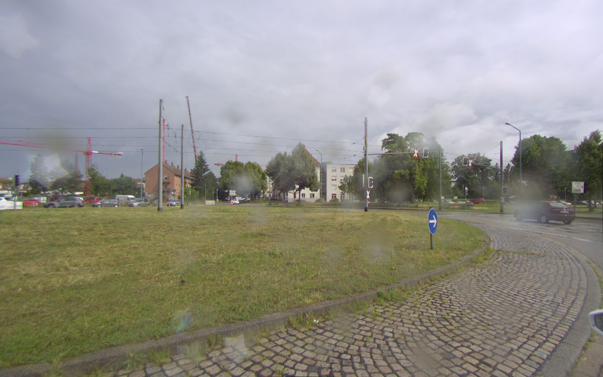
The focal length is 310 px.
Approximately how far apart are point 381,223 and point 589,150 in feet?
133

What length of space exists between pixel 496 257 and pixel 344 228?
465cm

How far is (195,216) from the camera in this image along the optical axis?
13.9m

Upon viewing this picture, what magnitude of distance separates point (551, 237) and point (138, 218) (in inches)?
614

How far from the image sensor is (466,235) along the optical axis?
9.59 metres

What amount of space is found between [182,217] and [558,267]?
1228cm

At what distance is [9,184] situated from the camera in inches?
1213

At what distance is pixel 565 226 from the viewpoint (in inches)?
626

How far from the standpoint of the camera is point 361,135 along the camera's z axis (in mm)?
29727

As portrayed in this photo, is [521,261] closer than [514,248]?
Yes

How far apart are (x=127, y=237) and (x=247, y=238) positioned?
10.0 ft

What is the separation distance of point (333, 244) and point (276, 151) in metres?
65.9

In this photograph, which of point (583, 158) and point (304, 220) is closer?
point (304, 220)

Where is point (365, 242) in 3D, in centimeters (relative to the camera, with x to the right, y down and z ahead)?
(155, 124, 777)

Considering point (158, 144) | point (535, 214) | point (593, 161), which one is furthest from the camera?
point (593, 161)

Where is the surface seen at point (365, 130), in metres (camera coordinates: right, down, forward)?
(5.83, -5.48, 29.35)

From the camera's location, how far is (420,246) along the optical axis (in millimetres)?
7393

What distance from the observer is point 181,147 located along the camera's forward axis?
32915 millimetres

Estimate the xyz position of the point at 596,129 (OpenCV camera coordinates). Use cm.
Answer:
(3654, -736, 3855)

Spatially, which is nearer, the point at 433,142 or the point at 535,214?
the point at 535,214

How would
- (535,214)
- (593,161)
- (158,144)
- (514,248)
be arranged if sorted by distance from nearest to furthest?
(514,248)
(535,214)
(158,144)
(593,161)

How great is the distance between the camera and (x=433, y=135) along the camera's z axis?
58.4 m

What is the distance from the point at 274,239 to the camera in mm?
8191
